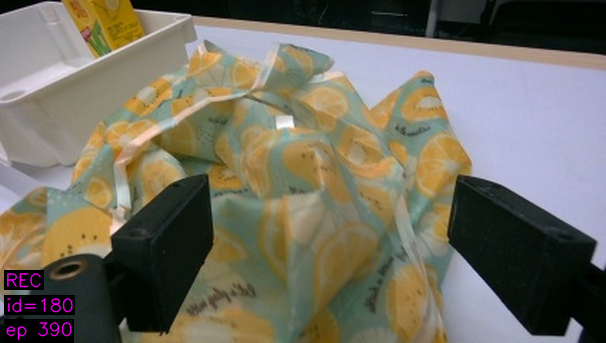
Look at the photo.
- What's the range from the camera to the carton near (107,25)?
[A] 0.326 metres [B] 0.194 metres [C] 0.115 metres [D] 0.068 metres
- A
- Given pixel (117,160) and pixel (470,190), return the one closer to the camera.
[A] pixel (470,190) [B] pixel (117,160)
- A
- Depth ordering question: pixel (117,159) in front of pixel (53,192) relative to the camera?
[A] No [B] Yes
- A
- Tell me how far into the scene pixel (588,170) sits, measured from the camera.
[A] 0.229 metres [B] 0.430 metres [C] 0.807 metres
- A
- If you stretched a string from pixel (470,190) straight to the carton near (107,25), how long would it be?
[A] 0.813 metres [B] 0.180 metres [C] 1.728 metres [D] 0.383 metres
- D
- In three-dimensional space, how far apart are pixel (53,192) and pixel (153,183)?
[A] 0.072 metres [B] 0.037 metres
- A
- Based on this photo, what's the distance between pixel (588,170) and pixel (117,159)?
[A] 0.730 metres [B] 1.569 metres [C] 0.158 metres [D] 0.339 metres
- D
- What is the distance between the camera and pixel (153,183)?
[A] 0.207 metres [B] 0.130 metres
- A
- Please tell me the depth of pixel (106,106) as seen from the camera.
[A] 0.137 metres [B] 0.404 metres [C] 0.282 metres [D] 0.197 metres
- C
